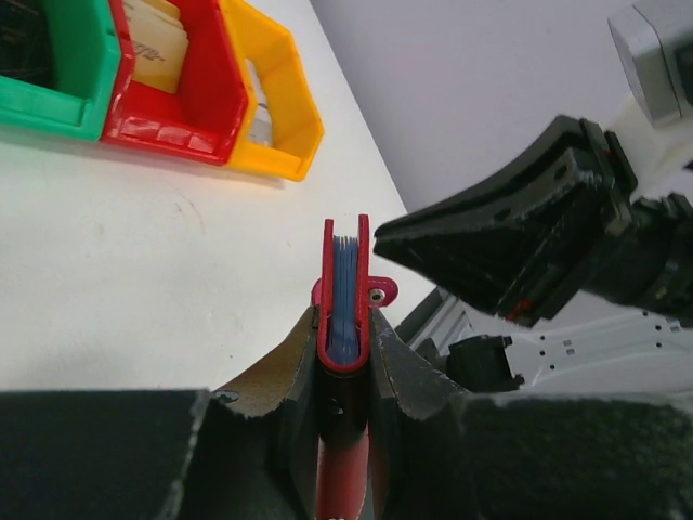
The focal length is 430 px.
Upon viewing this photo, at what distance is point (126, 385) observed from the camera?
29.6 centimetres

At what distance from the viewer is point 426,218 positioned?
0.807 feet

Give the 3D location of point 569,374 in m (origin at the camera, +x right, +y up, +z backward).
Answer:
(0.254, -0.124, -0.486)

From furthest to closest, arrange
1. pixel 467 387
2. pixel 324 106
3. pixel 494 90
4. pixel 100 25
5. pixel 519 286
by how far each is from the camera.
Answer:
1. pixel 494 90
2. pixel 324 106
3. pixel 467 387
4. pixel 100 25
5. pixel 519 286

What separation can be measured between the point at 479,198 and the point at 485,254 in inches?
1.20

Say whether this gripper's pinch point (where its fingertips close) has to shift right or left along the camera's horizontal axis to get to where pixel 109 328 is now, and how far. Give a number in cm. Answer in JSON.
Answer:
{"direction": "left", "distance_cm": 16.9}

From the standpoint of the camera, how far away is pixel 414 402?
7.0 cm

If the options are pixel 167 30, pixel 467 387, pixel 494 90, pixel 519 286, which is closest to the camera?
pixel 519 286

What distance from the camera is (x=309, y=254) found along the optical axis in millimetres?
522

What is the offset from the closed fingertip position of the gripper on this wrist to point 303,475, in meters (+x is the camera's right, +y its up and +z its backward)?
(-0.006, -0.019, 0.076)

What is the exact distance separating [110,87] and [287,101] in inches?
9.47

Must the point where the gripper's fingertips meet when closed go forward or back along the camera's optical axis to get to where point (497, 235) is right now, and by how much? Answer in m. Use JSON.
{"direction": "forward", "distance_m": 0.069}

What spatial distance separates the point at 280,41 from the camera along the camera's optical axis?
1.664ft

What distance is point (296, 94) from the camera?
50.2 cm

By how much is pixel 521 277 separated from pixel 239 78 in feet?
1.039

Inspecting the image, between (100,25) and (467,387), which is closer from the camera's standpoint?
(100,25)

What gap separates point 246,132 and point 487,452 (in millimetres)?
419

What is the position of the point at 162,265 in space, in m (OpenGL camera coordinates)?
(-0.155, 0.001, -0.354)

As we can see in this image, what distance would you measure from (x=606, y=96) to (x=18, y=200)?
2.554ft

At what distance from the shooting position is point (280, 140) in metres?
0.514

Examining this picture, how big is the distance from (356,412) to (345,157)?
0.615 metres

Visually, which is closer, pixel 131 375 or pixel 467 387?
pixel 131 375

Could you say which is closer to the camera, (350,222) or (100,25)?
(100,25)

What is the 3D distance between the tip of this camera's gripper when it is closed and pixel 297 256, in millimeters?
359

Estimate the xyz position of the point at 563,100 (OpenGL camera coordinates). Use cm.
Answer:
(35.8, 27.7, -70.1)

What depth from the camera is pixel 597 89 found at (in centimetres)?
67.6

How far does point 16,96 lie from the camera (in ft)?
0.865
